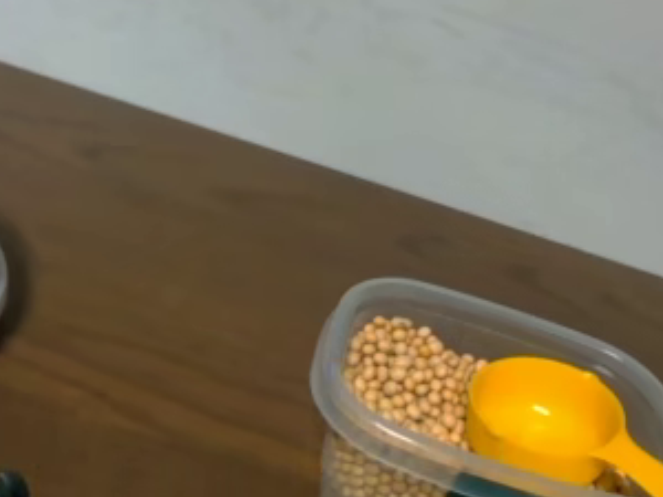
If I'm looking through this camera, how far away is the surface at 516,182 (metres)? About 0.60 m.
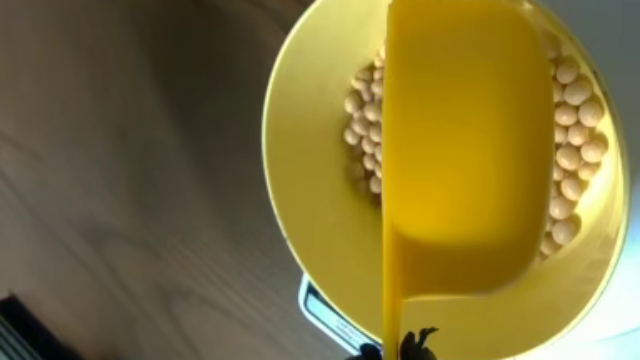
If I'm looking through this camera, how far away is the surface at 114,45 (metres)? About 0.37 m.
